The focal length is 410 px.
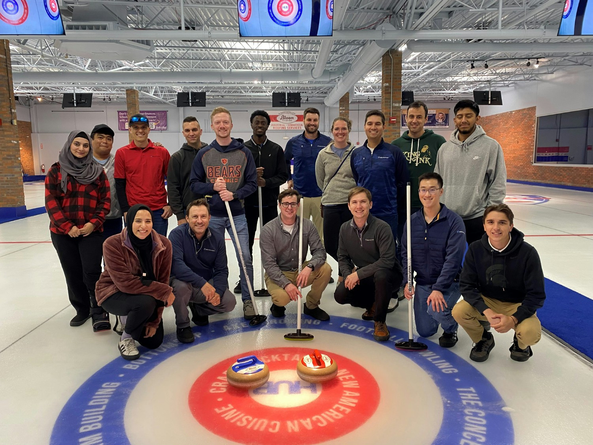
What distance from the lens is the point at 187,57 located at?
596 inches

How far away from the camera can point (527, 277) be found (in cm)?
268

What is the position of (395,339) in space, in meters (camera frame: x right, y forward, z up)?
(0.78, 3.20, -0.92)

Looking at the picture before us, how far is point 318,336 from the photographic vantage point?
3271 millimetres

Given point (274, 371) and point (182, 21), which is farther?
point (182, 21)

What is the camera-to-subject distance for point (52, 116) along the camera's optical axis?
26.2m

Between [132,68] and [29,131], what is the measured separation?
1400 cm

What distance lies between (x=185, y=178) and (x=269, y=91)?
1988cm

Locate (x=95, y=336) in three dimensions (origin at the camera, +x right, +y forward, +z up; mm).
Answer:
(-1629, 3311, -924)

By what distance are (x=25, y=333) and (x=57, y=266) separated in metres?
2.27

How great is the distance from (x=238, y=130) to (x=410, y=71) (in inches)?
488

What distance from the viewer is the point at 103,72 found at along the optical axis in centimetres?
1606

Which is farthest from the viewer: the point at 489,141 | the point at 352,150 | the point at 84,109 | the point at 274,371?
the point at 84,109

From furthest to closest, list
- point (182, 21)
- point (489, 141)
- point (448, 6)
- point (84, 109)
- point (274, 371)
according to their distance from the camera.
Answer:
1. point (84, 109)
2. point (448, 6)
3. point (182, 21)
4. point (489, 141)
5. point (274, 371)

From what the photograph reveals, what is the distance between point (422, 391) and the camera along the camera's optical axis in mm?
2463

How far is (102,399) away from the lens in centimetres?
240

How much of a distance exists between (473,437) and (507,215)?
1.38m

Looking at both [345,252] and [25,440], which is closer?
[25,440]

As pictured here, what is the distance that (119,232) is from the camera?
3922 millimetres

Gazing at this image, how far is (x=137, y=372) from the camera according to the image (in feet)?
8.91

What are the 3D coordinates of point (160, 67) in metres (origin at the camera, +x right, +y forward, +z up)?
(-5.56, 16.77, 6.35)

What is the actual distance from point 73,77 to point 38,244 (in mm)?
11835

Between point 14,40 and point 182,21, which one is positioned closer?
point 182,21
